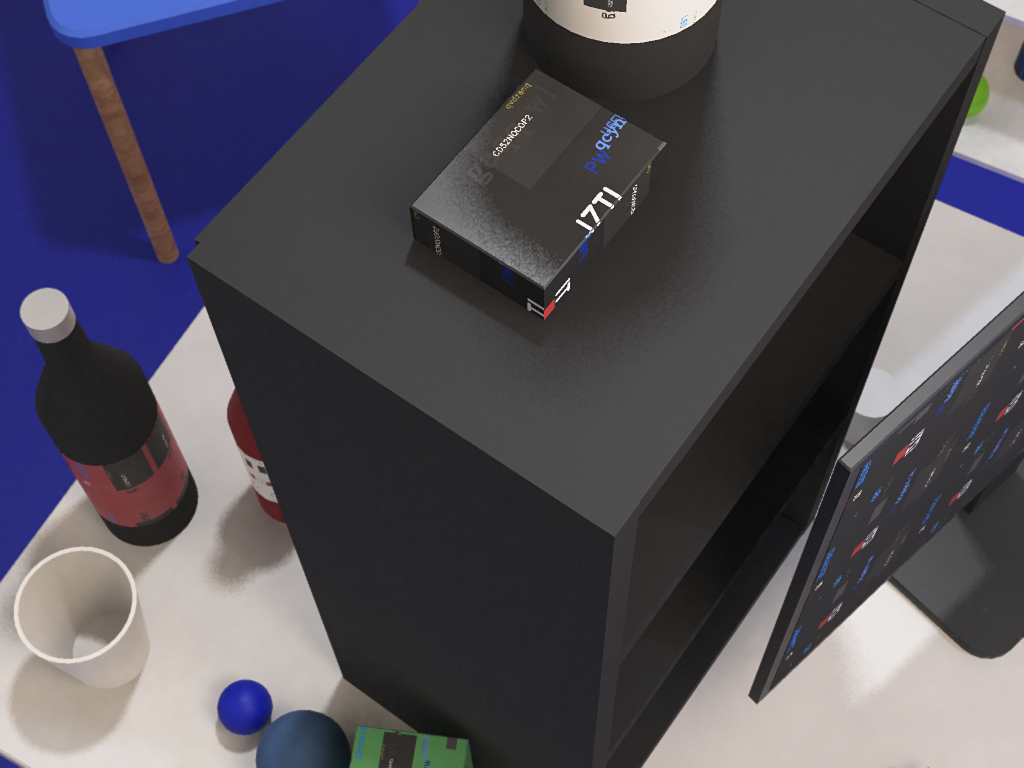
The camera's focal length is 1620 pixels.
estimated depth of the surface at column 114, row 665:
115 cm
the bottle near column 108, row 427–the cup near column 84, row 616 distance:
20 cm
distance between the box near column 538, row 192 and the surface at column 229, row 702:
62 cm
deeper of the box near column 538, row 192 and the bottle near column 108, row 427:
The bottle
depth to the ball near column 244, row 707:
116 cm
